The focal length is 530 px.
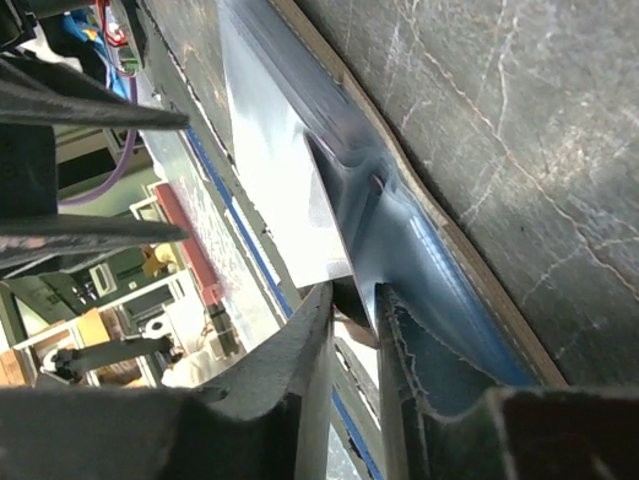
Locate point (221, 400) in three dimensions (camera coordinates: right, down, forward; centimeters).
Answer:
(-1.3, 2.1, 7.1)

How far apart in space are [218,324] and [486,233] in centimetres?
93.3

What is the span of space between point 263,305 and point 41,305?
4.838 metres

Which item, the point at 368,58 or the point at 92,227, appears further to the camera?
the point at 92,227

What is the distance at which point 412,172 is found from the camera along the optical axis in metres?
0.114

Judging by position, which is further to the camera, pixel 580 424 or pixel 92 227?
pixel 92 227

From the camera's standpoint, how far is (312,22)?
0.440ft

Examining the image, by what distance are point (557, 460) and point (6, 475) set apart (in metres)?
0.032

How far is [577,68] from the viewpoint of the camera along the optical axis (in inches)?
2.61

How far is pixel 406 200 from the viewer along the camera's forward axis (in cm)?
11.9

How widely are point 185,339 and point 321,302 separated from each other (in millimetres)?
1001

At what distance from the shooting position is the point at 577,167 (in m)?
0.073

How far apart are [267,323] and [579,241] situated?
0.396 meters

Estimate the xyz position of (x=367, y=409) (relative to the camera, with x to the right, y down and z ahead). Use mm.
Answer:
(24, 84, 264)

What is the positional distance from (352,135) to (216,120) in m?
0.196

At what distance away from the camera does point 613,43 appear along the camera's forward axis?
60mm

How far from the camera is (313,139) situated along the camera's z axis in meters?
0.126

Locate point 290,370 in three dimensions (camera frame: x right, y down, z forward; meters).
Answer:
(-0.005, 0.021, 0.086)

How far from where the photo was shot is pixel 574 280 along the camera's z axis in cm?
8.4

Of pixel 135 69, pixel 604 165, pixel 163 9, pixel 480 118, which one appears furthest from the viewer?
pixel 135 69

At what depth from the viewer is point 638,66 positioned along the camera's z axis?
0.191 ft

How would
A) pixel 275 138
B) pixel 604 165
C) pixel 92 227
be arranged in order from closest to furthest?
pixel 604 165 → pixel 275 138 → pixel 92 227

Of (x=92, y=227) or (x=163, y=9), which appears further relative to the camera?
(x=163, y=9)
